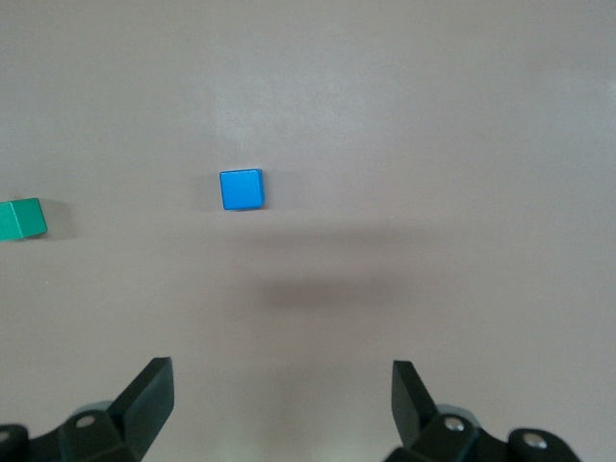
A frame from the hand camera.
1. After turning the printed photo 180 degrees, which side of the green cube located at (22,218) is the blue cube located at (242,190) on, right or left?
left
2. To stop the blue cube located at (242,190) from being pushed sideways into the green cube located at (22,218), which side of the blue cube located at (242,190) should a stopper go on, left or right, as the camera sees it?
left
